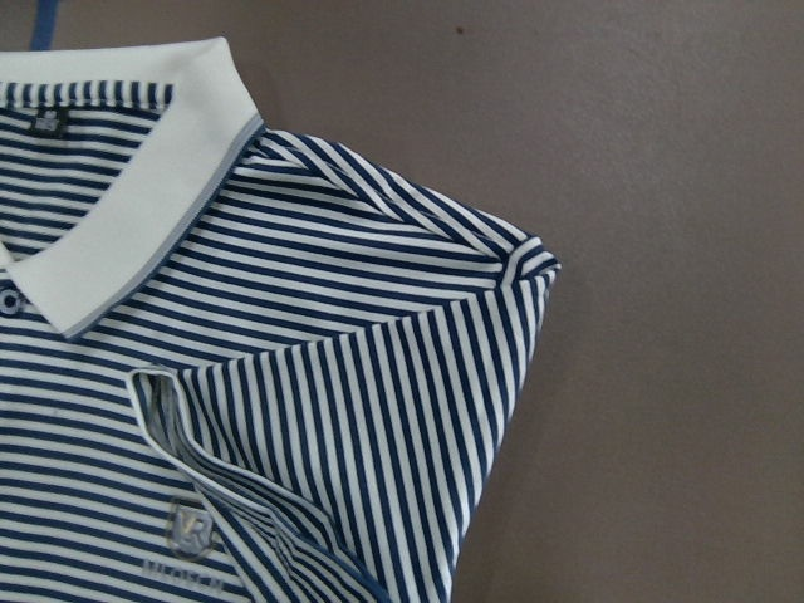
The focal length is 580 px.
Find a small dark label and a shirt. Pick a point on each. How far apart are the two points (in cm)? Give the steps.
Small dark label: pixel (48, 124), depth ≈ 23.8 cm
Shirt: pixel (269, 339), depth ≈ 22.3 cm
Difference across the image ≈ 12.9 cm
Depth difference = 23.8 - 22.3 = 1.5 cm
Distance = √(difference across the image² + depth difference²) = √(12.9² + 1.5²) = 13.0 cm
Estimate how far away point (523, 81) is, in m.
0.23
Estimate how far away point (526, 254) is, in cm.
20.6
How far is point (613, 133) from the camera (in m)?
0.22
